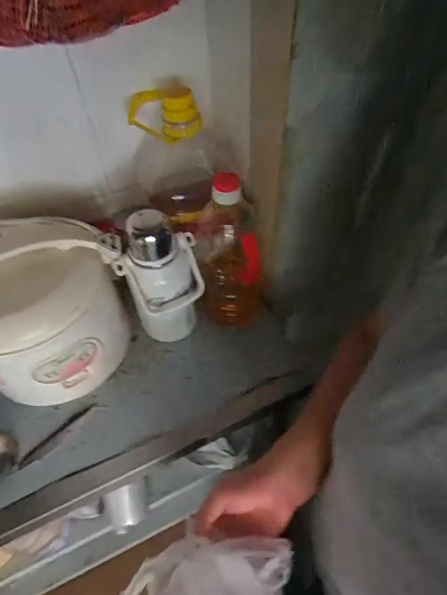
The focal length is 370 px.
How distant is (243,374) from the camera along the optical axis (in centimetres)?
61.0

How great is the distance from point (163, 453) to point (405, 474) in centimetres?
38.8

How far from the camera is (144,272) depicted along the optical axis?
527mm

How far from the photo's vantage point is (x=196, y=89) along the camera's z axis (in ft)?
2.37

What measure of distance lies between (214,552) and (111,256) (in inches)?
14.72

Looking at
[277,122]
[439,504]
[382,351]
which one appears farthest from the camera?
[277,122]

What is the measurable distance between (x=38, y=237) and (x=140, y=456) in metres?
0.35

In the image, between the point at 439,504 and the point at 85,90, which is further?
the point at 85,90

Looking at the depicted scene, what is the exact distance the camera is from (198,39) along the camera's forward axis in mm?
487

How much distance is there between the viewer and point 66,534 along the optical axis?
734 millimetres

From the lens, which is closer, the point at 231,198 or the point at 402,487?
the point at 402,487

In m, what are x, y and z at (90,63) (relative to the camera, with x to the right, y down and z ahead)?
(-0.179, -0.316, 0.499)

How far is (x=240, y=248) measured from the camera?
0.56 metres

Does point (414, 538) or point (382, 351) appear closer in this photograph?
point (414, 538)

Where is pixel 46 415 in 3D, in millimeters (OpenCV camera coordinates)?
(-278, 186, 580)

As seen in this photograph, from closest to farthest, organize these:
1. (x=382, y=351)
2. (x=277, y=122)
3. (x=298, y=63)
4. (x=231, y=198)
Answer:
(x=382, y=351) → (x=298, y=63) → (x=231, y=198) → (x=277, y=122)

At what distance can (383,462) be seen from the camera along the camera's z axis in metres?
0.24

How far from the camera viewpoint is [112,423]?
0.57m

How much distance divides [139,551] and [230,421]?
79.4cm

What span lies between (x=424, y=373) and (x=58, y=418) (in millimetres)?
537

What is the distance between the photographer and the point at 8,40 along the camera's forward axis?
1.194 feet

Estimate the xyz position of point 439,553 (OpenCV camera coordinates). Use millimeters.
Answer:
(118, 140, 201)

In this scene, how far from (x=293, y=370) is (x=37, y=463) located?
1.358ft
